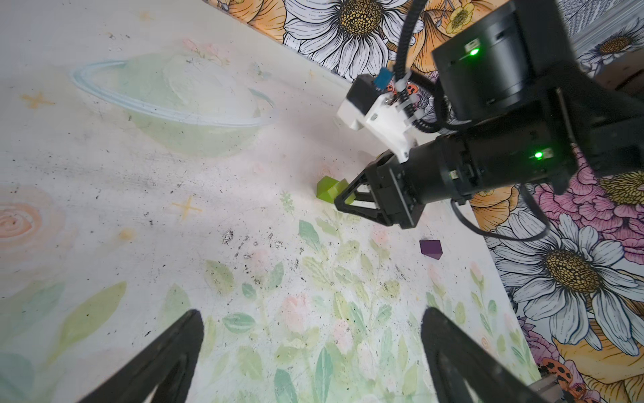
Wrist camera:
Please tell me the depth of the surface at (97, 27) as seen from the camera. Use mm. Leave out the unit. -> 319
Which one is less deep in the scene, the surface at (540, 160) or the surface at (278, 337)? -> surface at (540, 160)
depth from camera for the surface at (116, 71)
Use mm. Leave out the unit. -> 307
For this image, determine the depth of the surface at (216, 247). Use mm. Leave out the unit. -> 278
Looking at this photo, what's the depth of the surface at (384, 168) (mm)? Leave out the unit. -> 214
Does the surface at (63, 289) sit beyond the 90 mm mark from the camera? -> yes
